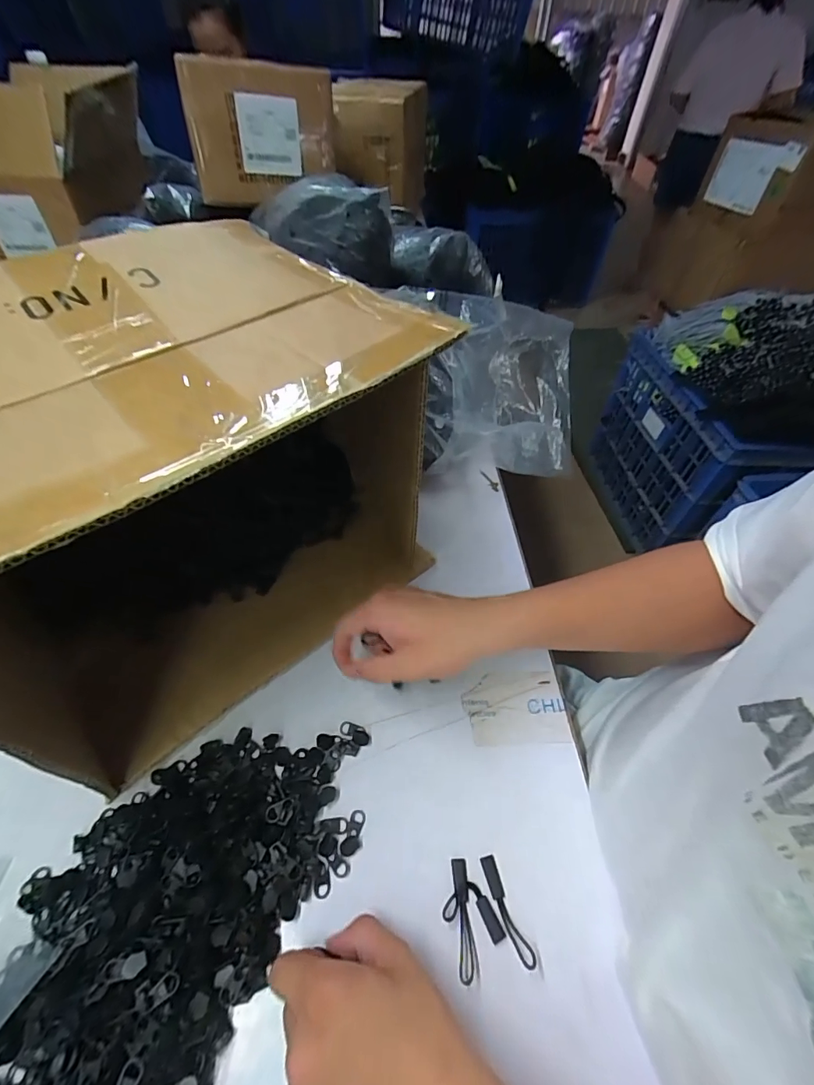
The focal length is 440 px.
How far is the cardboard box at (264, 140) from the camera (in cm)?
77.6
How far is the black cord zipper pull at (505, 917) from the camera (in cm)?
28.6
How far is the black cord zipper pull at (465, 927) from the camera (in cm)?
28.4
